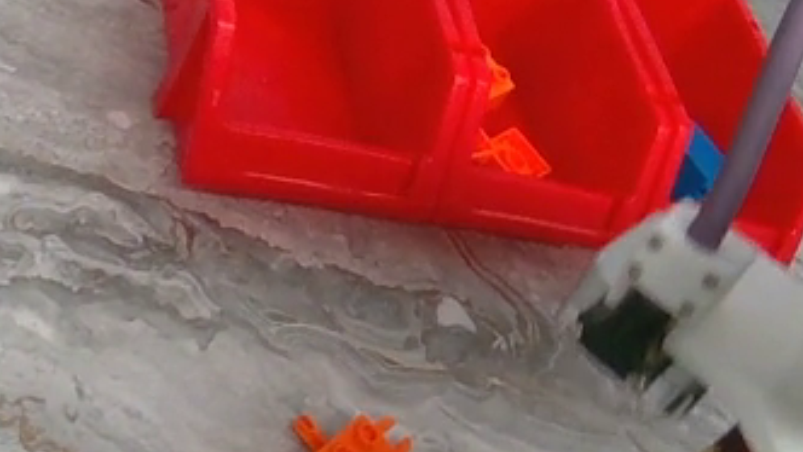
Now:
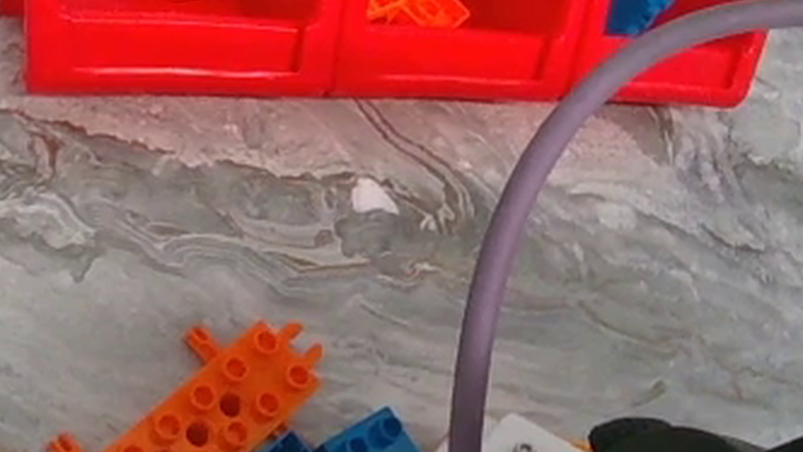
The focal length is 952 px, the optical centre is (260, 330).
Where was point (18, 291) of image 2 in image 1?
[152, 350]
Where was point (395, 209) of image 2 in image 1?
[472, 327]
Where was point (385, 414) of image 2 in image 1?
out of view
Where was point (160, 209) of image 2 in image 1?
[275, 298]
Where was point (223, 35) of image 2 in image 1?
[350, 158]
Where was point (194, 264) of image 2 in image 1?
[300, 350]
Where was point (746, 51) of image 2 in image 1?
[790, 232]
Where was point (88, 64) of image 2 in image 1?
[236, 167]
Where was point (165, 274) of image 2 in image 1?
[275, 354]
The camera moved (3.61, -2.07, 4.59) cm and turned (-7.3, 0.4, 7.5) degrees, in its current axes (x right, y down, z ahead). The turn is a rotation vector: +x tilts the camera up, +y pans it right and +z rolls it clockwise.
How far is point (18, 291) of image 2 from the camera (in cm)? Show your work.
Same point in image 1: (152, 350)
Lens distortion: small
Without the rotation = (152, 350) rotated by (7.3, -0.4, -7.5) degrees = (140, 243)
Shift in x = 140 - 18 = 122 px
Pixels from centre = 140 - 260 = -120 px
Depth = (focal length * move right - pixels from centre * move ahead) / shift = (952 * 3.61 - (-120) * 4.59) / 122 = (3436.72 - (-550.8)) / 122 = 3987.52 / 122 = 32.7 cm
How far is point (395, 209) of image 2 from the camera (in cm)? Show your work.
Same point in image 1: (472, 327)
Lens distortion: small
Without the rotation = (472, 327) rotated by (7.3, -0.4, -7.5) degrees = (457, 178)
Shift in x = 457 - 395 = 62 px
Pixels from centre = 457 - 260 = 197 px
Depth = (focal length * move right - pixels from centre * move ahead) / shift = (952 * 3.61 - 197 * 4.59) / 62 = (3436.72 - 904.23) / 62 = 2532.49 / 62 = 40.8 cm
